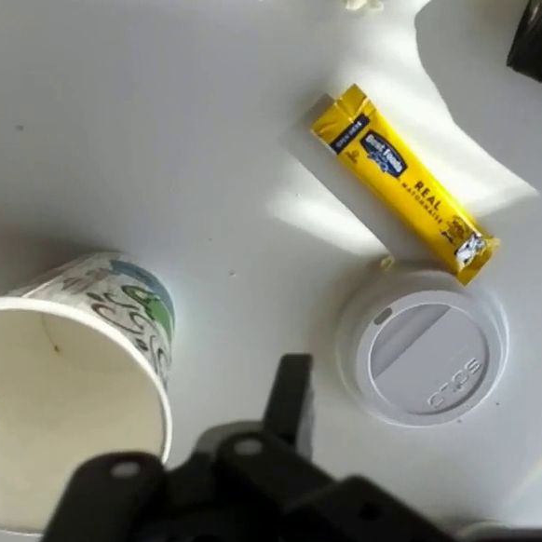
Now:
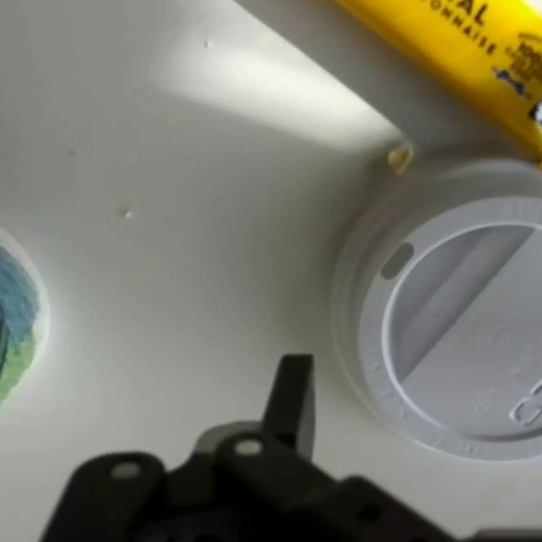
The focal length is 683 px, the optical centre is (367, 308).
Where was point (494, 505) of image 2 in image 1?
[410, 456]
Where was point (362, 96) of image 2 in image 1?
[372, 231]
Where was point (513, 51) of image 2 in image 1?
[450, 223]
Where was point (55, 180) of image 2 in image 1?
[197, 253]
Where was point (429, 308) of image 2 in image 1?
[391, 342]
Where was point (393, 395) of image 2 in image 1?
[369, 385]
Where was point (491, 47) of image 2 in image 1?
[440, 220]
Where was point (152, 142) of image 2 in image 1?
[257, 240]
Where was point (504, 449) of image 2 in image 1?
[421, 422]
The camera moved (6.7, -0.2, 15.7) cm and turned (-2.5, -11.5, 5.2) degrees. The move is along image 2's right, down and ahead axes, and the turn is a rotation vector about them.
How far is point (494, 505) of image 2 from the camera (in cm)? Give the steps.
Match in image 1: (410, 456)
Lens distortion: small
Without the rotation = (410, 456) rotated by (2.5, 11.5, -5.2) degrees = (563, 419)
Parallax in y = 419 - 505 = -86 px
Pixels from centre = 419 - 308 = 111 px
Depth = (focal length * move down - pixels from centre * move ahead) / parallax = (683 * (-0.2) - 111 * 15.7) / (-86) = (-136.6 - 1742.7) / (-86) = -1879.3 / (-86) = 21.9 cm
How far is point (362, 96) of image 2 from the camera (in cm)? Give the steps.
Match in image 1: (372, 231)
Lens distortion: small
Without the rotation = (372, 231) rotated by (2.5, 11.5, -5.2) degrees = (503, 192)
Parallax in x = 503 - 362 = 141 px
Pixels from centre = 503 - 367 = 136 px
Depth = (focal length * move right - pixels from centre * move ahead) / parallax = (683 * 6.7 - 136 * 15.7) / 141 = (4576.1 - 2135.2) / 141 = 2440.9 / 141 = 17.3 cm
